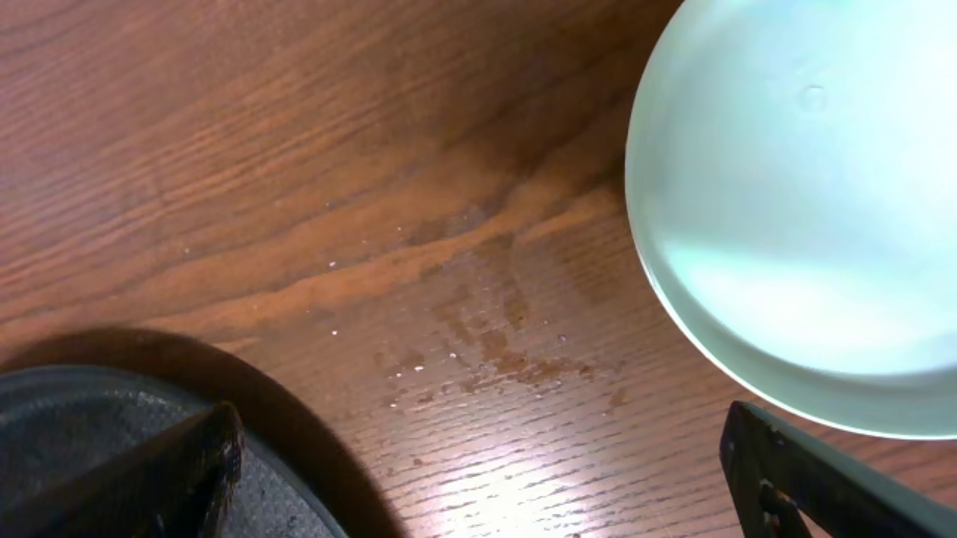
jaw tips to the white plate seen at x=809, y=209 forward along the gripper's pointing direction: 0.111m
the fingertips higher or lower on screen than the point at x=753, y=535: higher
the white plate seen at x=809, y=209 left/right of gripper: right
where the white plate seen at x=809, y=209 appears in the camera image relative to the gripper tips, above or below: above
